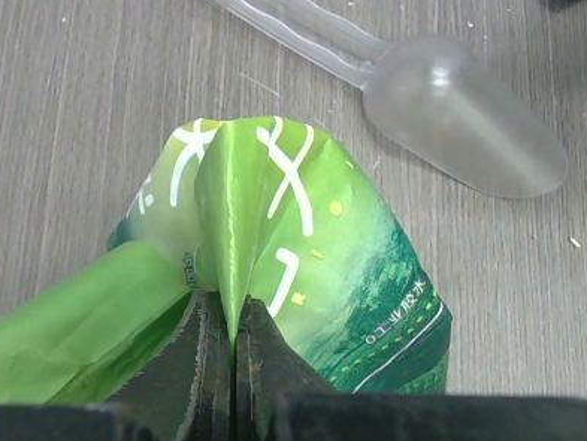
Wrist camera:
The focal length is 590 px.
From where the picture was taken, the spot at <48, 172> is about 326 millimeters away.
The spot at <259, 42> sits 348 millimeters from the camera.
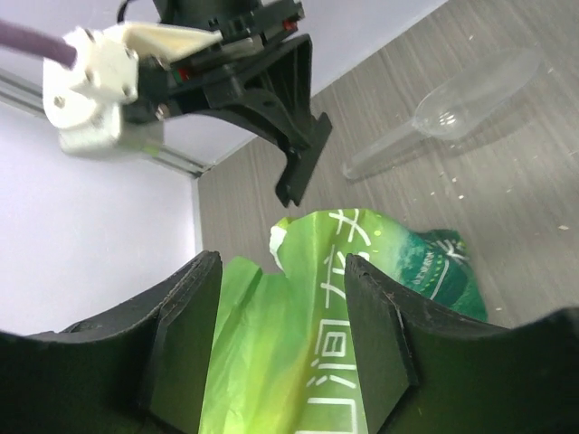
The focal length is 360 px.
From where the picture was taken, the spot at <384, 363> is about 91 millimeters away.
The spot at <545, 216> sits 329 millimeters from the camera.
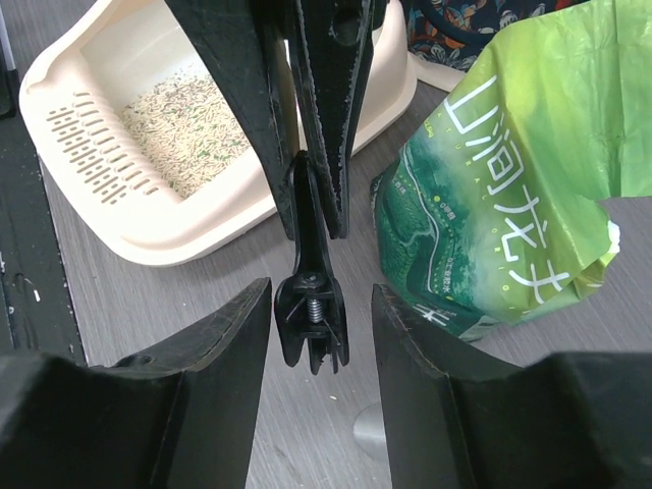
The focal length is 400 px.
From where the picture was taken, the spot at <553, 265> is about 237 millimeters away.
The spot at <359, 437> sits 378 millimeters from the camera.
